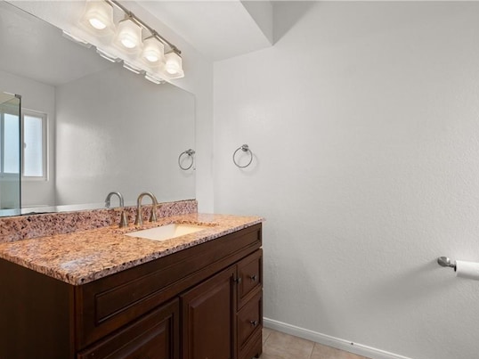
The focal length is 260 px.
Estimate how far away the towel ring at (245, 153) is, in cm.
206.8
